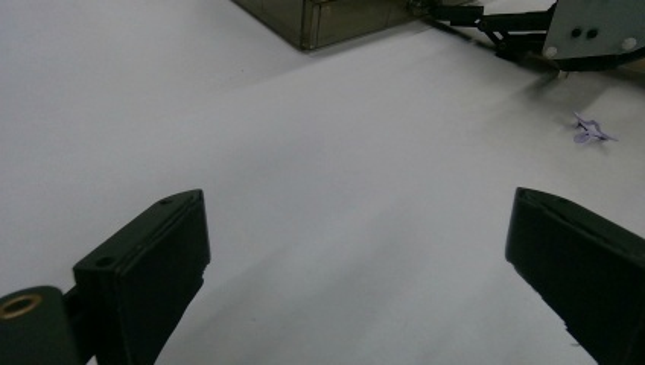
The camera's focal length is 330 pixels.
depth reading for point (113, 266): 54 mm.
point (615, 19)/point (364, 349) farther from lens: Point (615, 19).
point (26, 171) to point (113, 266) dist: 134 mm.
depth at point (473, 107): 215 mm.
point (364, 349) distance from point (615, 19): 220 mm.
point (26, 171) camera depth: 144 mm.
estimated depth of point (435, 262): 138 mm.
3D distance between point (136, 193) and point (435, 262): 132 mm.
